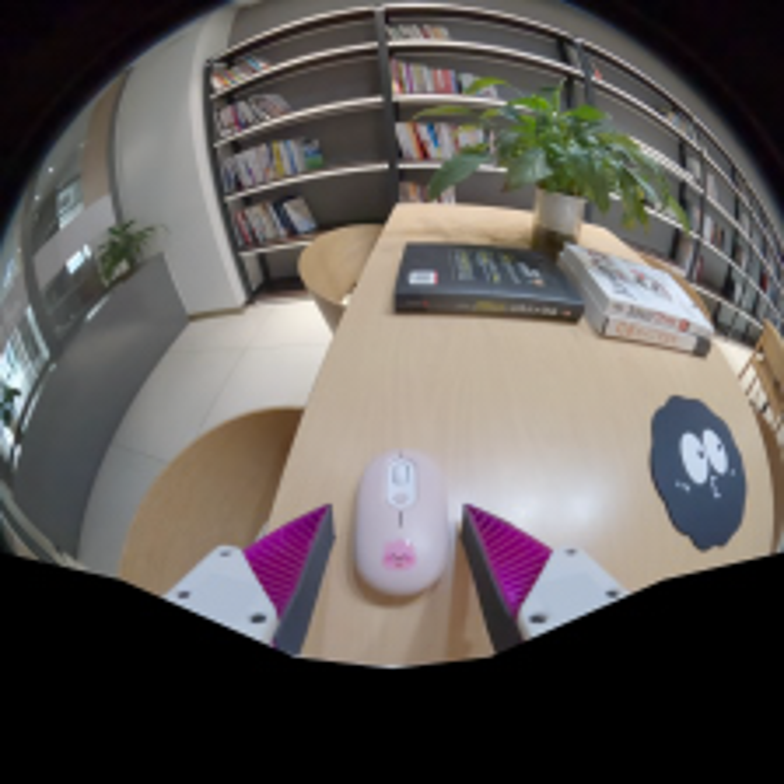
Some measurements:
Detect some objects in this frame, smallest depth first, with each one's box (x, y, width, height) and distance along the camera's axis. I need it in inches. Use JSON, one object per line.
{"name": "pink computer mouse", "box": [354, 452, 98, 143], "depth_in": 6.4}
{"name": "wooden chair", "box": [119, 410, 182, 185], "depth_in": 12.4}
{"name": "black book", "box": [396, 242, 188, 80], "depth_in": 14.8}
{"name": "wooden chair", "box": [298, 224, 84, 108], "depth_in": 27.7}
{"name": "white book", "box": [284, 196, 34, 38], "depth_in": 65.0}

